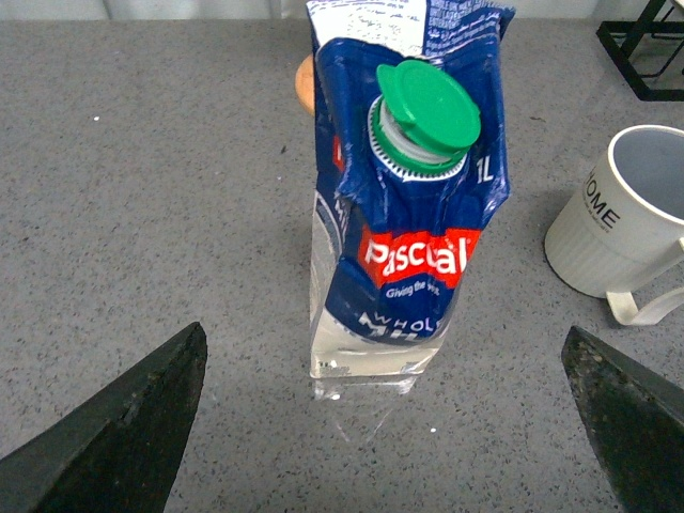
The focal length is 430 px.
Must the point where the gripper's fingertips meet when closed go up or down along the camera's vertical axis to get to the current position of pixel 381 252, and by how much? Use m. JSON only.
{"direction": "up", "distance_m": 0.022}

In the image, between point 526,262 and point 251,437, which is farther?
point 526,262

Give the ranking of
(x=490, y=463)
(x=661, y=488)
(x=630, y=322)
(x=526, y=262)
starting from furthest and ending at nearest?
(x=526, y=262) → (x=630, y=322) → (x=490, y=463) → (x=661, y=488)

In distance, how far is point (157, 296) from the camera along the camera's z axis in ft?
0.974

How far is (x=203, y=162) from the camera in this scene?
0.369 metres

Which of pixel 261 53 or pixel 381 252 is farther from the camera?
pixel 261 53

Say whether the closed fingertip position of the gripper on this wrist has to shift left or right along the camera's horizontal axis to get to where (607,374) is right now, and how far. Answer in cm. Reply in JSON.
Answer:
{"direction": "right", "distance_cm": 4.3}

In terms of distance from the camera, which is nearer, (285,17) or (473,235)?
(473,235)

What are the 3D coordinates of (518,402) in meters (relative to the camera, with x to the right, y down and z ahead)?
(0.113, 0.088, 0.270)

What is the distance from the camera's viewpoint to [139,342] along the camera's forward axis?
10.95 inches

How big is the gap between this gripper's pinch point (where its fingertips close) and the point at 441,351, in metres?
0.197

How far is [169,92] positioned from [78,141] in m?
0.098

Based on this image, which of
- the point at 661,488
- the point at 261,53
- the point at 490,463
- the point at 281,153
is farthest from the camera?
the point at 261,53

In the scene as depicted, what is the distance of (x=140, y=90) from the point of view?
0.420 metres

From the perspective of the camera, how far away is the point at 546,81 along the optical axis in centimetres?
46.0

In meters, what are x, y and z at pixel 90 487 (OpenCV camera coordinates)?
(-0.037, 0.033, 0.062)

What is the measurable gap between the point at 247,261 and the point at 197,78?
23.5 cm

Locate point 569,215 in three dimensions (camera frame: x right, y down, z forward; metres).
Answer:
(0.161, -0.034, 0.299)

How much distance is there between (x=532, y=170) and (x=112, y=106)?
39.8 centimetres

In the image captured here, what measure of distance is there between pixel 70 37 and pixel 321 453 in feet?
1.663

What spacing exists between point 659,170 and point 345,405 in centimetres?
26.1

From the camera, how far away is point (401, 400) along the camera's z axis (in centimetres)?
26.7

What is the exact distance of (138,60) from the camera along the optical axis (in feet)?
1.469

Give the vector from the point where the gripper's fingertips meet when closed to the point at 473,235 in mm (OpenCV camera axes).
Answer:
(29, -27, 24)

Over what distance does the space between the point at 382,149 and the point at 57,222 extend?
31.0 cm

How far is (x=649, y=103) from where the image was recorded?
44.7 centimetres

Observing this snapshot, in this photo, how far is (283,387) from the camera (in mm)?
267
